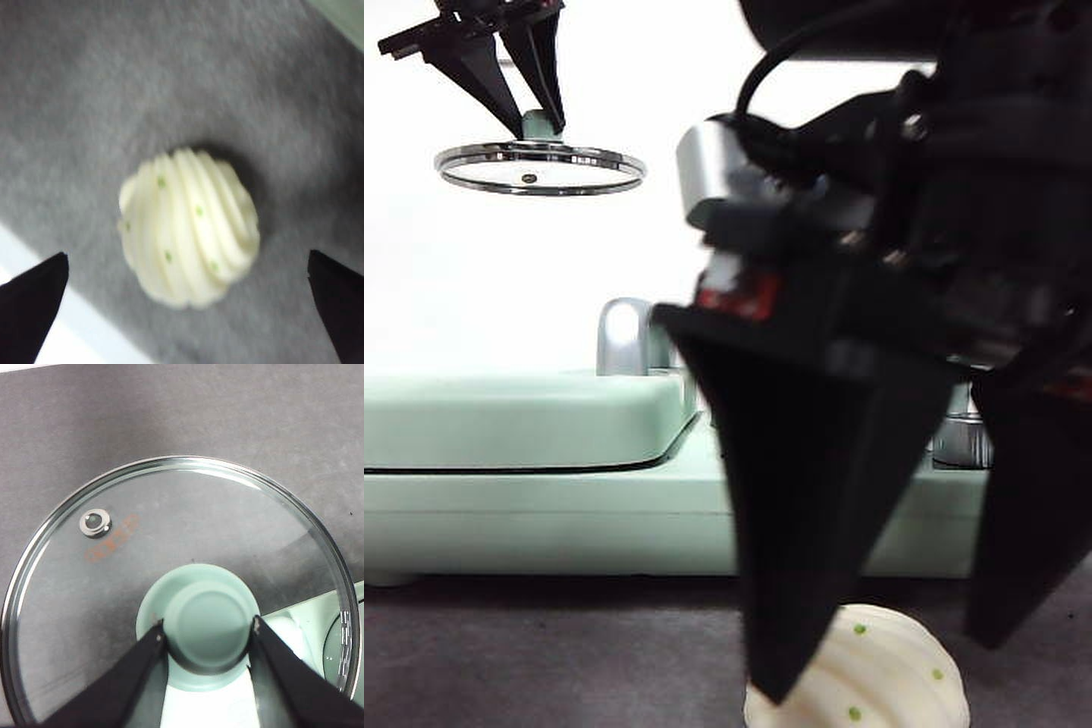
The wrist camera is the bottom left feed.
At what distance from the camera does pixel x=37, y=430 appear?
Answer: I'd estimate 42.6 centimeters.
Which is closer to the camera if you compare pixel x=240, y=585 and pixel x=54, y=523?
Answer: That's pixel x=240, y=585.
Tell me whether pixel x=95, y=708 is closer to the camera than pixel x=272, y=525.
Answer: Yes
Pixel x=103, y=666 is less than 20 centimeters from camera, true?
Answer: No
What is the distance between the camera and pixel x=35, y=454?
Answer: Depth: 41.8 centimeters.
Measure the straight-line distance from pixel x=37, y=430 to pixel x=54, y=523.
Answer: Roughly 32.5 centimeters.
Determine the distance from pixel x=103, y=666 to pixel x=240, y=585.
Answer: roughly 29.1 centimeters
